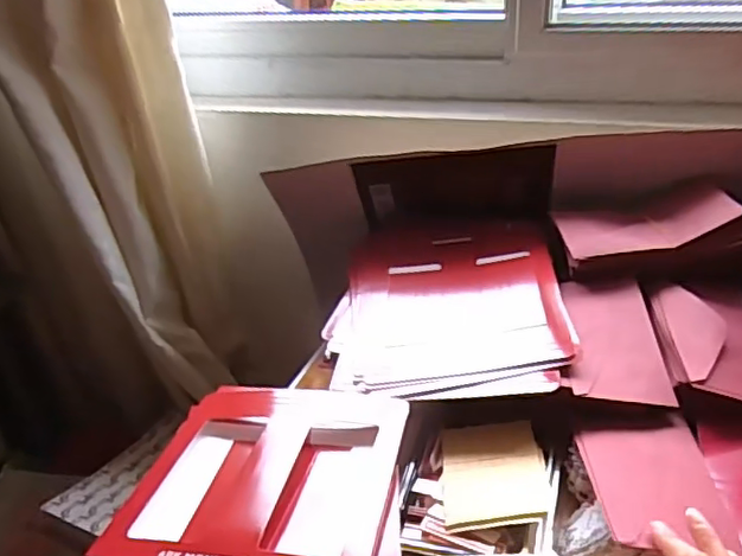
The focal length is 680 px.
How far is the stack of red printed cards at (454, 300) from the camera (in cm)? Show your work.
Edge pixels: (327, 343), (579, 343)
Actual span ≈ 27.3 cm
Span in pixels = 579 − 327 = 252 px
Distance = focal length × actual span / span in pixels = 680 × 27.3 / 252 = 73.7 cm
